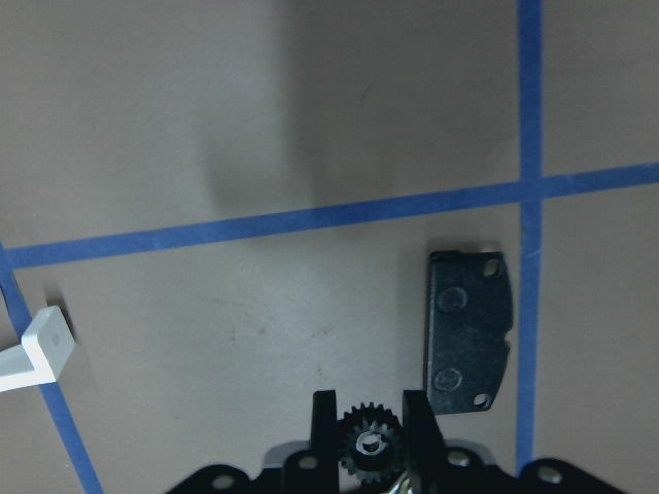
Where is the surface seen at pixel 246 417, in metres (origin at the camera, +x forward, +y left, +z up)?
(0.250, 0.045, -0.088)

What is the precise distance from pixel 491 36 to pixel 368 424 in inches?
6.12

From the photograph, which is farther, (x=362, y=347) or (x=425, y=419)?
(x=362, y=347)

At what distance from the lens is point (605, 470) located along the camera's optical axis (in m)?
0.28

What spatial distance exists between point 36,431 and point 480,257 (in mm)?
239

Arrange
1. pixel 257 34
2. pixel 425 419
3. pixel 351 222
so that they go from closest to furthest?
1. pixel 425 419
2. pixel 257 34
3. pixel 351 222

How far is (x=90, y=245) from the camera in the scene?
0.694ft

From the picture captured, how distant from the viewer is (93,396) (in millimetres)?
240

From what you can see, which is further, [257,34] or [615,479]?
[615,479]

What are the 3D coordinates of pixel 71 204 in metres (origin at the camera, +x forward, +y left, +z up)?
(0.204, 0.112, 0.019)

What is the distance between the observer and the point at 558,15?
7.48 inches

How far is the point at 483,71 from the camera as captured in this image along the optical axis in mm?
196

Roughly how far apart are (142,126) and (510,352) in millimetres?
205

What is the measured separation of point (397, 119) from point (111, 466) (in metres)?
0.23

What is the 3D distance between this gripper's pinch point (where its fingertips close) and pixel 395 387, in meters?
0.09

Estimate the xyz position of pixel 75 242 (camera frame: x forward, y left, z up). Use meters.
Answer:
(0.210, 0.113, 0.003)

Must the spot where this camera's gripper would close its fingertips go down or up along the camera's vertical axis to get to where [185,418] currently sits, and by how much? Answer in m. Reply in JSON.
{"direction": "down", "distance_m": 0.031}

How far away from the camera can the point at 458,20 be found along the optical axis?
0.19m

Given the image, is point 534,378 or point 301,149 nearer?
point 301,149

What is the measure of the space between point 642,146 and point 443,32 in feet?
0.34

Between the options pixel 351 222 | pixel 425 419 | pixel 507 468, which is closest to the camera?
pixel 425 419

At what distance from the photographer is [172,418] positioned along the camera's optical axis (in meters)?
0.25

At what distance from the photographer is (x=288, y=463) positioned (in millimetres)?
113

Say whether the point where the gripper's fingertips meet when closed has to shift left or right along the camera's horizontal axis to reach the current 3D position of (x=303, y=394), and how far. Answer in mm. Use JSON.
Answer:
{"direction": "left", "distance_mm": 27}

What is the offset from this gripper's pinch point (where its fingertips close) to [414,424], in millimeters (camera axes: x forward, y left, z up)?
(-26, -11, 8)

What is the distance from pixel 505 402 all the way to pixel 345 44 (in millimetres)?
199

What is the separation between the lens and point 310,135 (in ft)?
0.66
